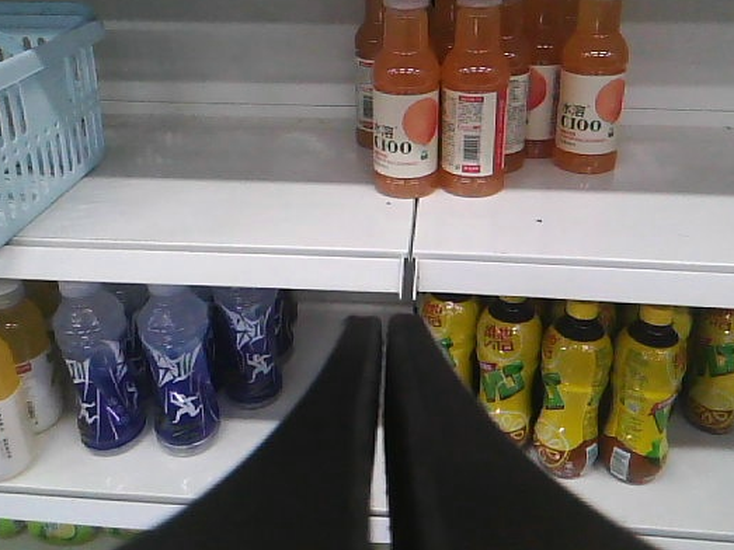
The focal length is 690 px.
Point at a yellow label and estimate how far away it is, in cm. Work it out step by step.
Location: (574, 365)
Opposite edges: (545, 387), (599, 396)
Apparent span = sqrt((599 - 545)^2 + (396 - 387)^2) = 55 px
Real span ≈ 5.2 cm
Depth = focal length * real span / apparent span = 690 * 5.2 / 55 = 65.2 cm
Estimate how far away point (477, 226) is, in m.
0.616
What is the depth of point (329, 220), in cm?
63.2
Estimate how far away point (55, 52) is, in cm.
61.9
